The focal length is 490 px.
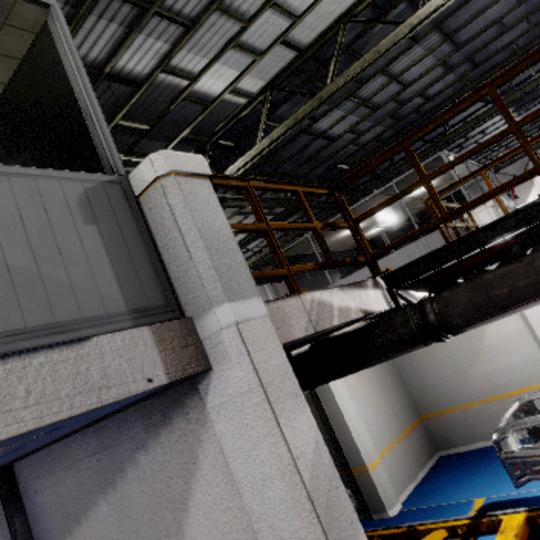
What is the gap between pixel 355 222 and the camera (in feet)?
21.3

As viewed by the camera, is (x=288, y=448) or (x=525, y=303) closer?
(x=288, y=448)

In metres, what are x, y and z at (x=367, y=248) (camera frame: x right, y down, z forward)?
(1.20, -0.27, 6.44)

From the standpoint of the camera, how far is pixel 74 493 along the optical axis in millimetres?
4548

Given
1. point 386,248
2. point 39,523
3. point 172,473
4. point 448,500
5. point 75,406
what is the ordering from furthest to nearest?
point 448,500 → point 386,248 → point 39,523 → point 172,473 → point 75,406

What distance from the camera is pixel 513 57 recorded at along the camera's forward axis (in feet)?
49.1

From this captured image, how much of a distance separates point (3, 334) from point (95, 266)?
0.80 metres

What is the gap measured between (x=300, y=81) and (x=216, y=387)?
9227 millimetres

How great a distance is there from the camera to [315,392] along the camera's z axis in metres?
11.4

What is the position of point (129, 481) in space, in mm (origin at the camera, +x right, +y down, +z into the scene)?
(-1217, 1813, 4058)

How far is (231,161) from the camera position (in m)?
13.3

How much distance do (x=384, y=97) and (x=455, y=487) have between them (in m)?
9.75

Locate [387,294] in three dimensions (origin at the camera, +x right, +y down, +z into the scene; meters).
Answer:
(1.41, 0.31, 6.32)

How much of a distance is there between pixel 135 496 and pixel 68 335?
205 centimetres

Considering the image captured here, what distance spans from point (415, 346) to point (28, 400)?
4444 millimetres

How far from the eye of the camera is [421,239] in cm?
1404

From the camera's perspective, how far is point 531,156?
543 cm

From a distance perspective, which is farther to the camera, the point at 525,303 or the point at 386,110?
the point at 386,110

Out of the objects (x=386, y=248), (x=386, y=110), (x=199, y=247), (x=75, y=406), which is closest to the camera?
(x=75, y=406)

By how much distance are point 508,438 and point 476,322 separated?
2451 mm

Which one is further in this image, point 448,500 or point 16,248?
point 448,500

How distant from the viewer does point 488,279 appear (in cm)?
528

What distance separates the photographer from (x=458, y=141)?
2094 centimetres
